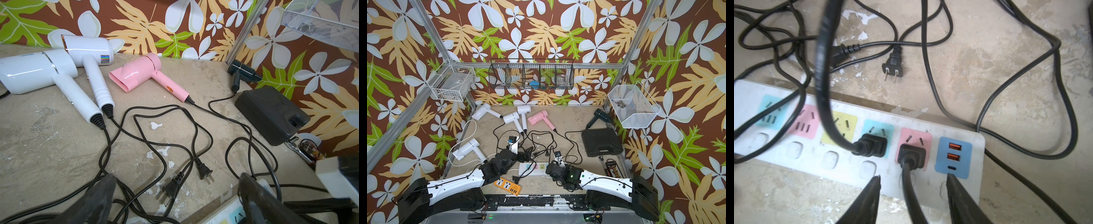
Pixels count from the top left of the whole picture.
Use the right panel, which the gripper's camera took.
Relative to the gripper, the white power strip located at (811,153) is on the left.
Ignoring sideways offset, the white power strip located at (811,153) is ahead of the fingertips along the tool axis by 0.039 m.
